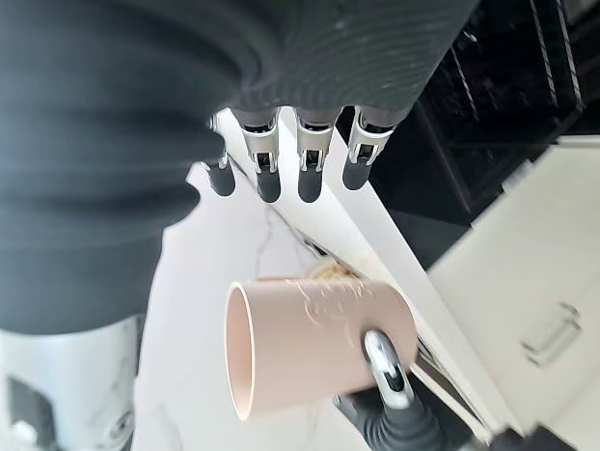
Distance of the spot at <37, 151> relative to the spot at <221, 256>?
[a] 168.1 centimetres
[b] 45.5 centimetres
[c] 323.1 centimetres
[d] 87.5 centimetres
[d] 87.5 centimetres
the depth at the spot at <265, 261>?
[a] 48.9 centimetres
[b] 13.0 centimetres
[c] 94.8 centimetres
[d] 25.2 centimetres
[c] 94.8 centimetres
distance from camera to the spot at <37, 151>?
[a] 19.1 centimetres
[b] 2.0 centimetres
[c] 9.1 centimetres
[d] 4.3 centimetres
[d] 4.3 centimetres
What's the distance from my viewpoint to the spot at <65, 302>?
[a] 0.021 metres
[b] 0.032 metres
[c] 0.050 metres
[c] 0.050 metres
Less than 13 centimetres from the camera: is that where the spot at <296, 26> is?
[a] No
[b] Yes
[b] Yes
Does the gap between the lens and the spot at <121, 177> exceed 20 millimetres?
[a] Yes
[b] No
[a] Yes
